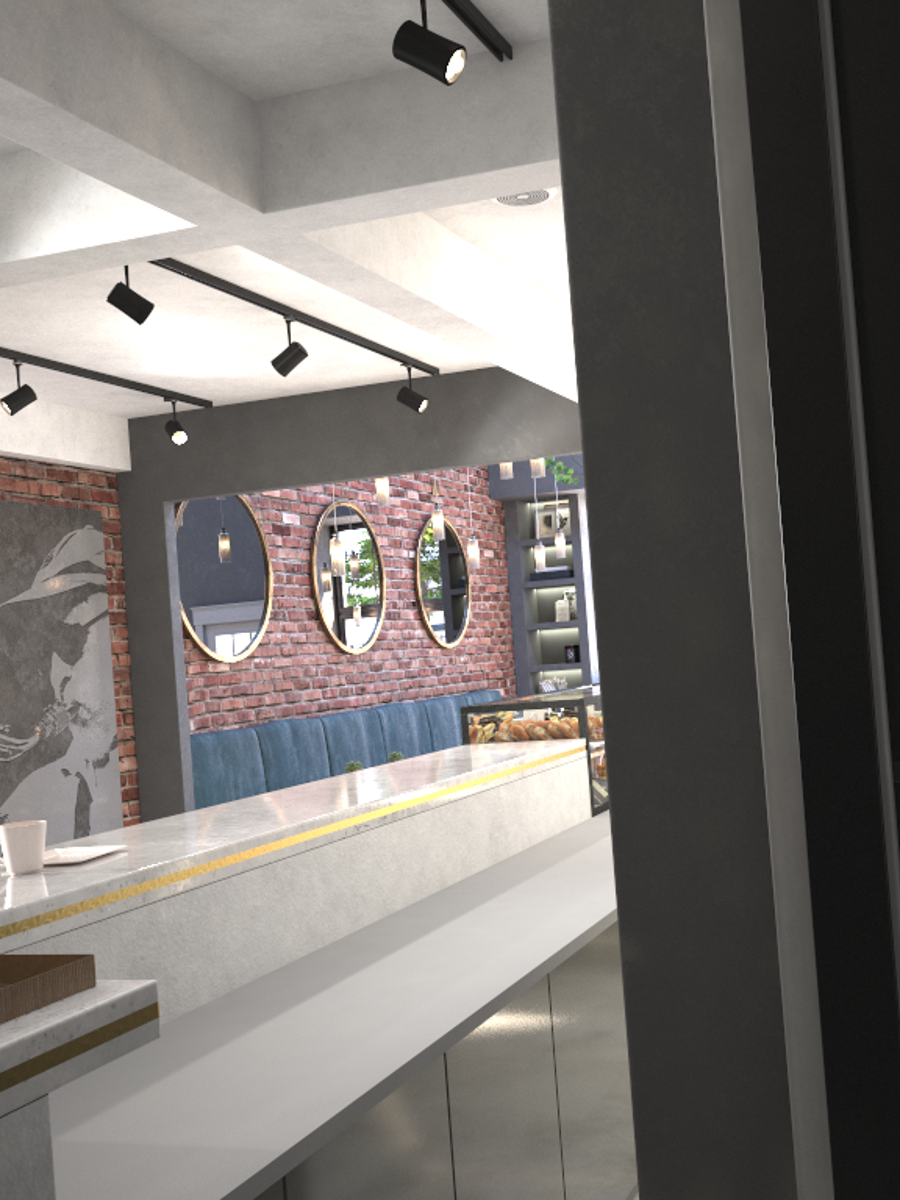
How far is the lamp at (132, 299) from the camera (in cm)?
473.1
